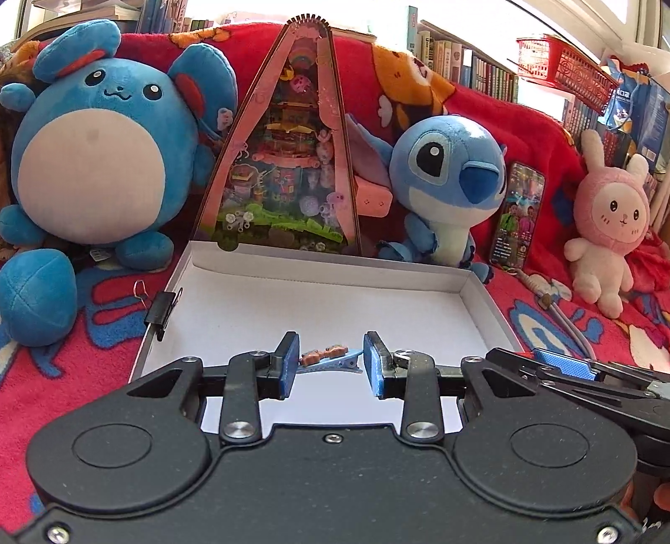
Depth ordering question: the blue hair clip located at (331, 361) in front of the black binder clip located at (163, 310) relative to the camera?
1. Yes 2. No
1
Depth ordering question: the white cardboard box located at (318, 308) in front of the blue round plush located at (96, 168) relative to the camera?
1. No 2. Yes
1
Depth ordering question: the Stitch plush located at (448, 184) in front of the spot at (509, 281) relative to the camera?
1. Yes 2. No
1
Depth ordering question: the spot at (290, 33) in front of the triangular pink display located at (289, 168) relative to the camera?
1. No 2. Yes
2
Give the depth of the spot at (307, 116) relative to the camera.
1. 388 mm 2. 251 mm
2
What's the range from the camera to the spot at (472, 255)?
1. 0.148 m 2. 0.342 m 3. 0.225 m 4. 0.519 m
2
